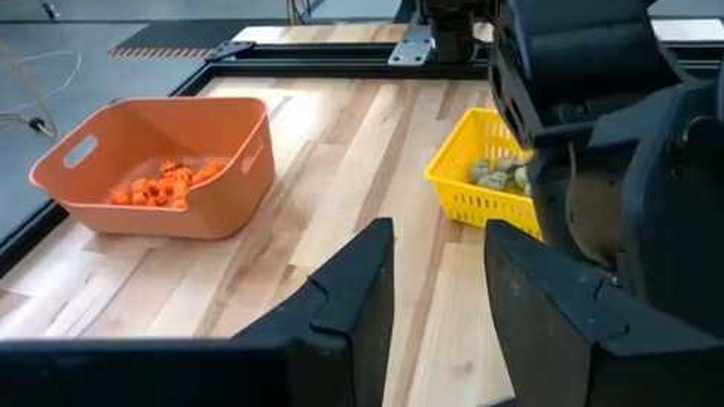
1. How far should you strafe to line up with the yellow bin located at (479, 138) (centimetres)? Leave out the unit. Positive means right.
7.0
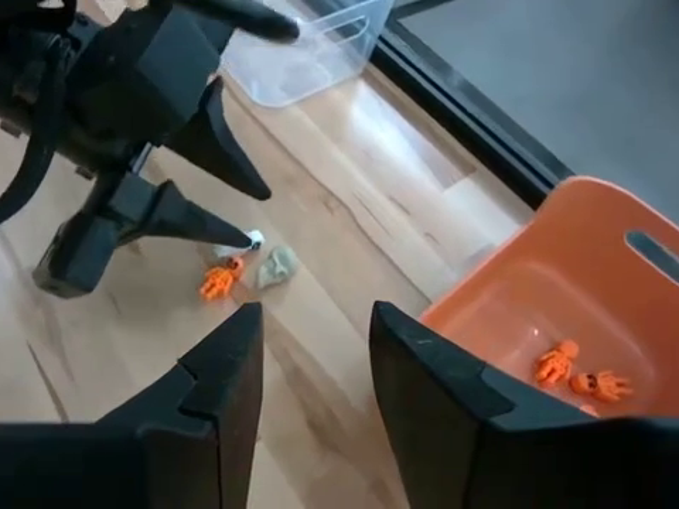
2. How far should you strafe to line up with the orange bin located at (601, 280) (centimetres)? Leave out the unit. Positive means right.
20.3
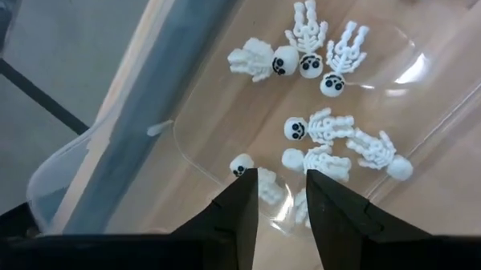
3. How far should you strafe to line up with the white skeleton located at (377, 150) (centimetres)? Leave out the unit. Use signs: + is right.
5.1
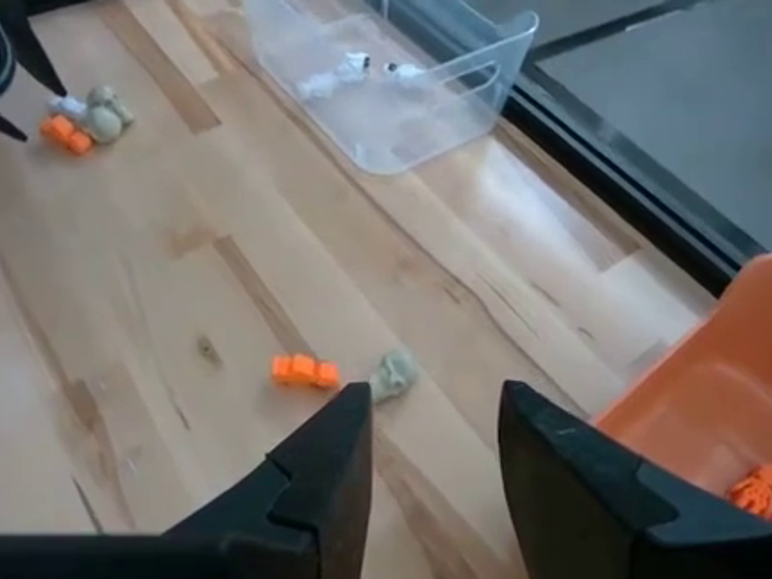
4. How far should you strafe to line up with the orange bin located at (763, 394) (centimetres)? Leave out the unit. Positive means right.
19.3
